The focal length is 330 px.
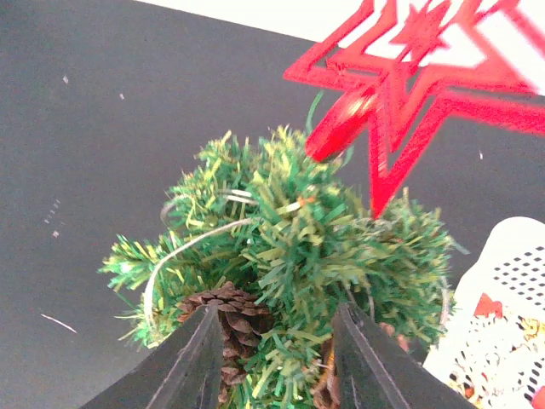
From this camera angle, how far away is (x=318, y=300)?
0.389ft

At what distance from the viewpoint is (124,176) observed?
1.388 feet

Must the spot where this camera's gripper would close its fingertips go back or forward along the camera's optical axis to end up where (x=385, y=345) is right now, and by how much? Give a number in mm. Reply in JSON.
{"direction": "back", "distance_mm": 29}

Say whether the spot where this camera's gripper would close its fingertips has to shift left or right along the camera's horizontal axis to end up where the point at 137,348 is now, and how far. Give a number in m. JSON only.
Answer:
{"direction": "left", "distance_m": 0.143}

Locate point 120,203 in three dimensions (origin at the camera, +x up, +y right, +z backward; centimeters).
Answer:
(0.3, -18.3, -41.0)

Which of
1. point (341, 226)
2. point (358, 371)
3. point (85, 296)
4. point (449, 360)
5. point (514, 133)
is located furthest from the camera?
point (514, 133)

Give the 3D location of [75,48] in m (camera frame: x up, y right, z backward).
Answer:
(0.234, -0.288, -0.490)

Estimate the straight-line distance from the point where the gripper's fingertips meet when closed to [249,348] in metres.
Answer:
0.041

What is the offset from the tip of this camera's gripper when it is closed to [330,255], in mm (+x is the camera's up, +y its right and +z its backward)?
(17, 17, -11)

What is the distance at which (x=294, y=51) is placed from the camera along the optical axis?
1.695ft

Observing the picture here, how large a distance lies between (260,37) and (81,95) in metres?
0.278

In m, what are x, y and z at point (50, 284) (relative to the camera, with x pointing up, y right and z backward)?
(-0.088, -0.245, -0.370)

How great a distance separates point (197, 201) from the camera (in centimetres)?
16.6

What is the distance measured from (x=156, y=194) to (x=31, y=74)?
0.875ft

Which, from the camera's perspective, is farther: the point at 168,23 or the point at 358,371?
the point at 168,23

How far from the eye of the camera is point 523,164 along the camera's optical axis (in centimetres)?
47.3

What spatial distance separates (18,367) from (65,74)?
0.380 metres

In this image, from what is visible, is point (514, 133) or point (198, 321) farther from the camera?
point (514, 133)

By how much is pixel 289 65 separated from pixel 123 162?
282 millimetres

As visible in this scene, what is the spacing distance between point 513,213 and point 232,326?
1.533ft

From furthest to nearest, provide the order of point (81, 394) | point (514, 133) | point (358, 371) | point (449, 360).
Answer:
point (514, 133), point (81, 394), point (449, 360), point (358, 371)

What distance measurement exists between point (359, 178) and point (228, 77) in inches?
9.45

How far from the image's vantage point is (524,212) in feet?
1.461

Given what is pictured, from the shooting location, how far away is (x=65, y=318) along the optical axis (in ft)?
1.177

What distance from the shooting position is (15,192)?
1.328ft

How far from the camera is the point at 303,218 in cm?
10.9

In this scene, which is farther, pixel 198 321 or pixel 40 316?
pixel 40 316
